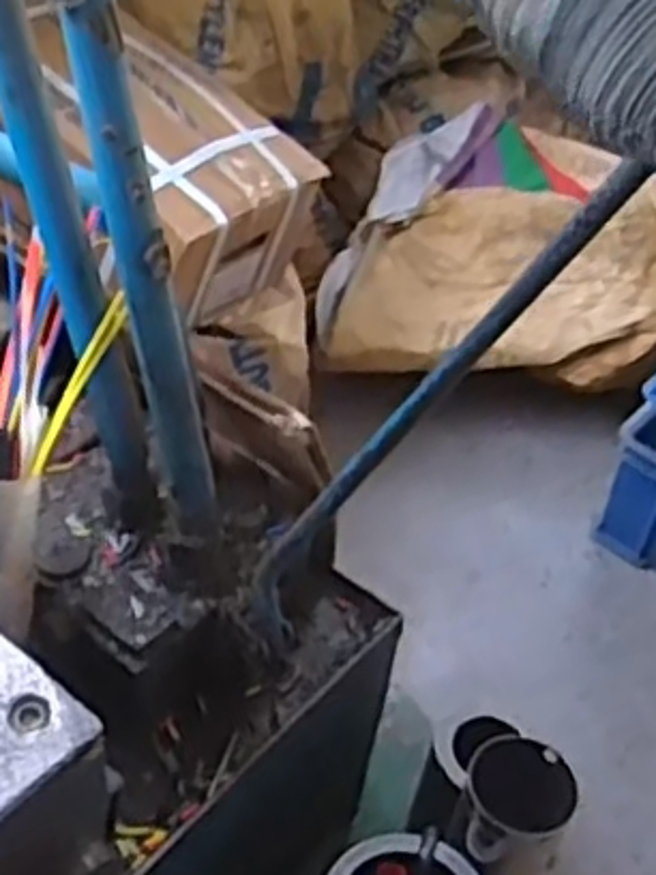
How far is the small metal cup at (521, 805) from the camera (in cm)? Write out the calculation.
Edge pixels: (521, 736), (521, 874)
Physical span: about 9.6 cm
Span in the image = 874 - 736 = 138 px
Focal length: about 1220 px
Depth = focal length * physical span / span in the image = 1220 * 9.6 / 138 = 84.9 cm
